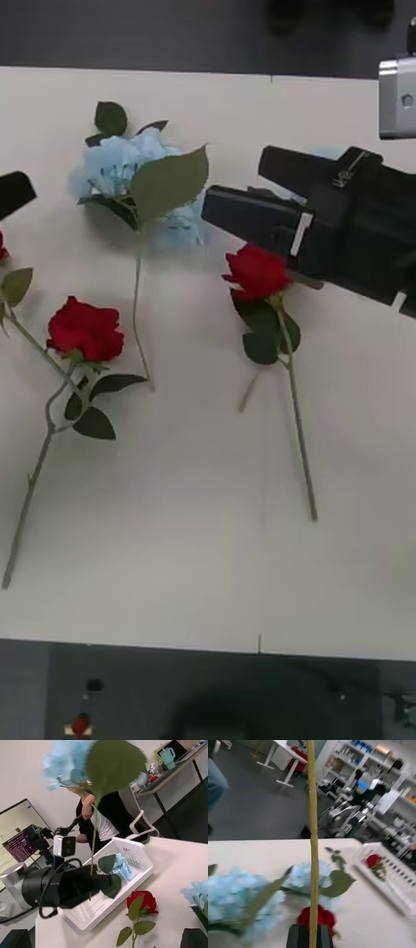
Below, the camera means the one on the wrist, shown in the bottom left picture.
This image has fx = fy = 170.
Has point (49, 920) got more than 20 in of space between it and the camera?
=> yes
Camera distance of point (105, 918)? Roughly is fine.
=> Its depth is about 23 in.
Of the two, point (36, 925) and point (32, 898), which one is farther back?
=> I think point (36, 925).
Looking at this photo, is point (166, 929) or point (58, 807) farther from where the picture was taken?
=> Probably point (58, 807).
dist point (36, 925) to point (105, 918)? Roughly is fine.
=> ~17 in
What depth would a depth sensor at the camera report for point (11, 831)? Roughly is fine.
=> I'd say 72 in.
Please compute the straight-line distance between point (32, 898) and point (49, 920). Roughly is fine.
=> Approximately 20 in.
